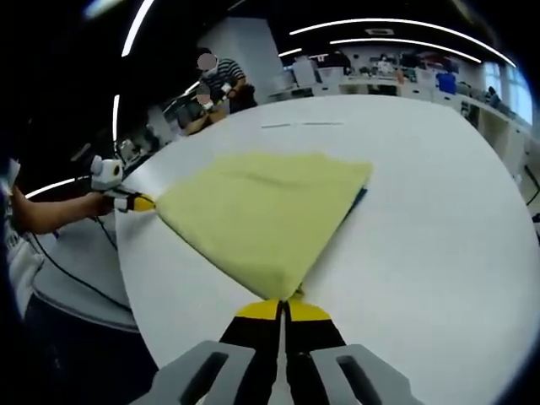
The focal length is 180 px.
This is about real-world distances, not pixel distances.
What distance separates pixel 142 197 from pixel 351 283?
395 mm

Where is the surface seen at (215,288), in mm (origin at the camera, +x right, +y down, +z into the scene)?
(-63, 73, 161)

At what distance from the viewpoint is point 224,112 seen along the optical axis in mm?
1250

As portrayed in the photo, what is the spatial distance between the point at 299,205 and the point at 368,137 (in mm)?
245

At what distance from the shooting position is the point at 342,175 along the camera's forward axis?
22.1 centimetres

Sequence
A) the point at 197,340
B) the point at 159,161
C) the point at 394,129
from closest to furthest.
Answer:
1. the point at 197,340
2. the point at 394,129
3. the point at 159,161

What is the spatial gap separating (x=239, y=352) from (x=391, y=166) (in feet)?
0.922

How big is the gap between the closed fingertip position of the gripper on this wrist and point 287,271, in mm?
18

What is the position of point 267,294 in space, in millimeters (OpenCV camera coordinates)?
(-9, 64, 136)

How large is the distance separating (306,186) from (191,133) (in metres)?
1.343

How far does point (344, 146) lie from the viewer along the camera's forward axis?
303mm

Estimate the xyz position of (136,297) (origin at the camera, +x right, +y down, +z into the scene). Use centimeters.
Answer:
(-20.2, 11.5, 17.5)

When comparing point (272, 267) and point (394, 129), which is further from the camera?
point (394, 129)

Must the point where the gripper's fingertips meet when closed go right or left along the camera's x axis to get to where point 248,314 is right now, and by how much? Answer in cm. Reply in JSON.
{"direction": "left", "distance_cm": 2.8}

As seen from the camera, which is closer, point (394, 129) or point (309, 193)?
point (309, 193)

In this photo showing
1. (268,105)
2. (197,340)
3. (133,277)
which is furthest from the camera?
(268,105)

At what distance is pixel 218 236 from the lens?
201 mm

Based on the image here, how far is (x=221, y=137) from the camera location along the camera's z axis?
664 millimetres

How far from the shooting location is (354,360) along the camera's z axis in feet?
0.144

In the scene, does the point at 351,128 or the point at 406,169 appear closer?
the point at 406,169

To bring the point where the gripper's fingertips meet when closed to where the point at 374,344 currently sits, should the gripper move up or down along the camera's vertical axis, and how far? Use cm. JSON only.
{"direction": "down", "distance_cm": 3.5}

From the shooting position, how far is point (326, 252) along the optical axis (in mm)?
158

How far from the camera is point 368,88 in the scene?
3.219m

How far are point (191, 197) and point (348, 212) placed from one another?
0.879 ft

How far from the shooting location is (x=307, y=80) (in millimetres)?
1909

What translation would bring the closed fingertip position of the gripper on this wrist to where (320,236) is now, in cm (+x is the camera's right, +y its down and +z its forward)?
(2.7, -3.7, 3.2)

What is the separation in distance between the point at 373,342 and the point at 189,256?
0.217 metres
